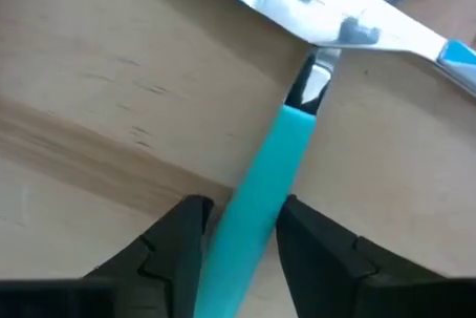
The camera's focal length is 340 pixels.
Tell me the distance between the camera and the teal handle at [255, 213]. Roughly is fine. Approximately 90 millimeters.
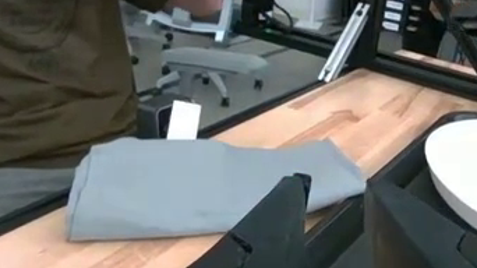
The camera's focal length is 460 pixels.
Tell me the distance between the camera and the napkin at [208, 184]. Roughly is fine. Approximately 402 millimeters.
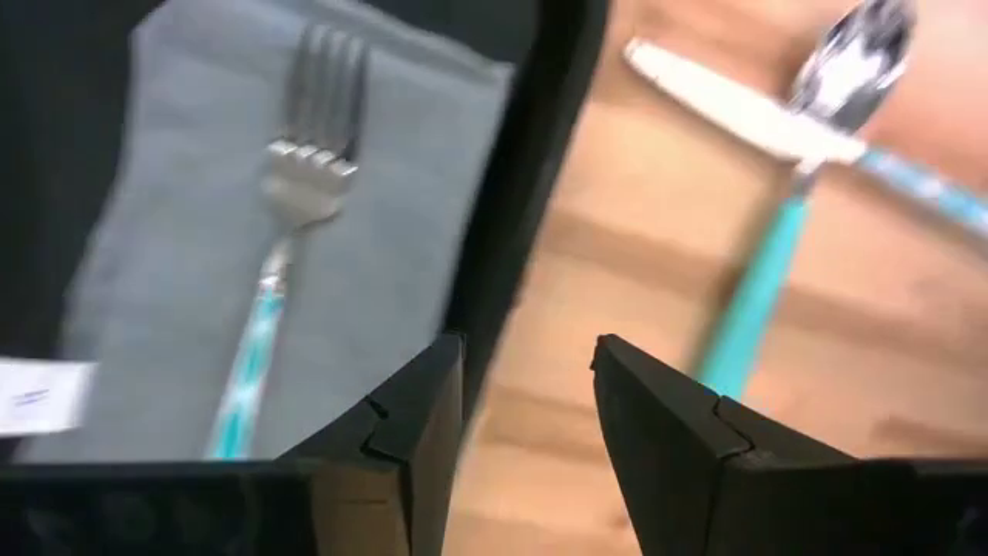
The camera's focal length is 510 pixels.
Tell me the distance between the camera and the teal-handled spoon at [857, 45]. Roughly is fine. Approximately 195 millimeters.
